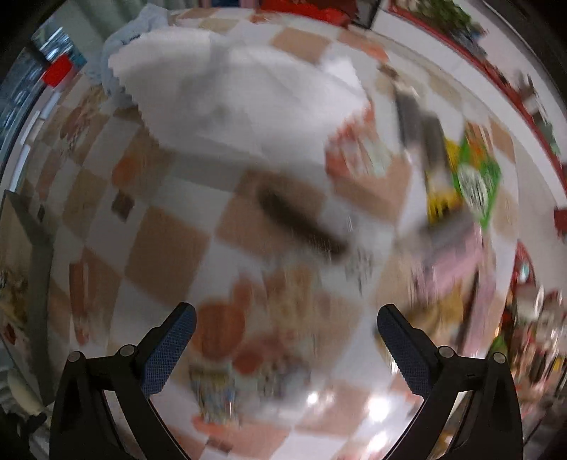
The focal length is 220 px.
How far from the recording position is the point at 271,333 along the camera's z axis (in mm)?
177

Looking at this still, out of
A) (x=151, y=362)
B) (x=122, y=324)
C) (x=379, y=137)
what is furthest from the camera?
(x=379, y=137)

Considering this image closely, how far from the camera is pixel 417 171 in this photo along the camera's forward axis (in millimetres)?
205

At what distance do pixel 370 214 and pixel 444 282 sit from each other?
0.115 m

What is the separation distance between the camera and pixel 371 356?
0.588ft

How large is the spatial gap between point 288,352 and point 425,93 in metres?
0.383

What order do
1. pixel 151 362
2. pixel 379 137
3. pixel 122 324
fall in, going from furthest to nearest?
1. pixel 379 137
2. pixel 122 324
3. pixel 151 362

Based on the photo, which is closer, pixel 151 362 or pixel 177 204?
pixel 151 362

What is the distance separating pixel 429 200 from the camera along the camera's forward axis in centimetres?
20.2

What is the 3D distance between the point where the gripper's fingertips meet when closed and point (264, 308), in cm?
5.6

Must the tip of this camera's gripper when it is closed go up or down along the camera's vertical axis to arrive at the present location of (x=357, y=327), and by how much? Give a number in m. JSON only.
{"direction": "down", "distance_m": 0.042}

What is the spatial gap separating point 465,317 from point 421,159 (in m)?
0.199

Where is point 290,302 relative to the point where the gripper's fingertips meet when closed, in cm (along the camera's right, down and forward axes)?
(0.3, 1.5, 5.1)

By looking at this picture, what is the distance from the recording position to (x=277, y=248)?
0.184m

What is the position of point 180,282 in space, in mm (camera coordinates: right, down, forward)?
(-92, 36, 175)

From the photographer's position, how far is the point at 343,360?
0.582 feet

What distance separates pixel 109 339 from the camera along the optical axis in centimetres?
16.2

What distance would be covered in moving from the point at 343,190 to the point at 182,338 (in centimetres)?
17.4

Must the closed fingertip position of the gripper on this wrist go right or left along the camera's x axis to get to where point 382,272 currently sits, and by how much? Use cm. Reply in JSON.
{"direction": "right", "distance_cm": 8.9}

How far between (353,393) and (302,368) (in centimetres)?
6.5

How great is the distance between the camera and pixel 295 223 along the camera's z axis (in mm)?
187

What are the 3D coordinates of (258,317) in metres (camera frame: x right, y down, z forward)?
(-0.023, 0.065, 0.178)

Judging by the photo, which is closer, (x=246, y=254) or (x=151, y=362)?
(x=151, y=362)

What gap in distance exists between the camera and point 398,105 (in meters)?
0.212

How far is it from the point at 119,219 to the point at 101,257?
0.154 ft

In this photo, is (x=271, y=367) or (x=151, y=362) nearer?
(x=151, y=362)

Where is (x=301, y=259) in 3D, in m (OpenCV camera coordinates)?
(0.014, 0.015, 0.185)
